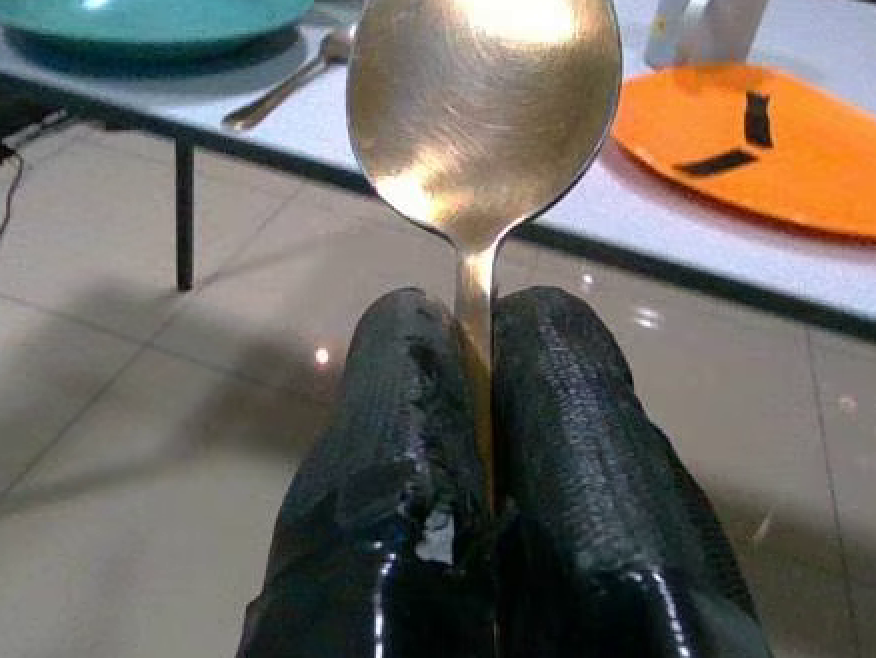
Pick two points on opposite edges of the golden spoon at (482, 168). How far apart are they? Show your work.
True size ≈ 3.3 cm
Edges: (349, 122), (562, 196)
Apparent size = √((562 − 349)² + (196 − 122)²) = 225 px
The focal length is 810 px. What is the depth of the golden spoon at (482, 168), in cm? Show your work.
Distance = focal length × true size ÷ apparent size = 810 × 3.3 ÷ 225 = 11.9 cm
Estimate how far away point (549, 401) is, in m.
0.072
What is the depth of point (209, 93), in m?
0.478
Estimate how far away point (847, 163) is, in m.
0.493
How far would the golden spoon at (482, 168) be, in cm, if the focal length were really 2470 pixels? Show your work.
Distance = focal length × true size ÷ apparent size = 2470 × 3.3 ÷ 225 = 36.2 cm
